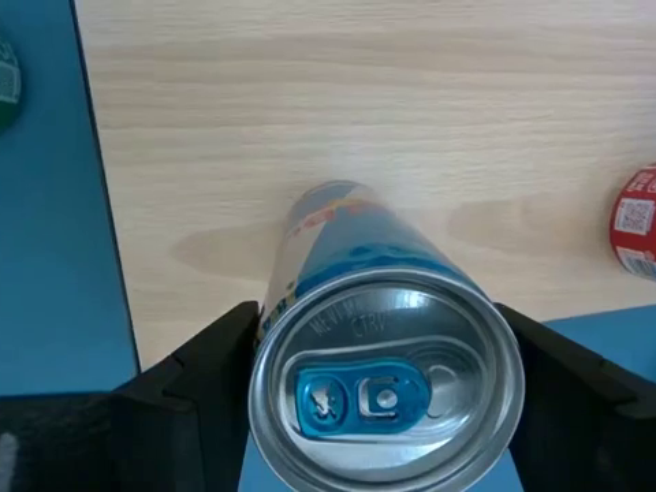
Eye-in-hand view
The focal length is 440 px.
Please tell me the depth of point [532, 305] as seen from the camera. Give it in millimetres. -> About 235 mm.
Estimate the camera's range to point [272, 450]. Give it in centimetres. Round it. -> About 8 cm.
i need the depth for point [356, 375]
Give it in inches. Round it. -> About 3 in.
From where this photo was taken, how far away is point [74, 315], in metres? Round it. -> About 0.24 m.
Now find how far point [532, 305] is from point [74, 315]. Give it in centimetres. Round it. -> About 25 cm.
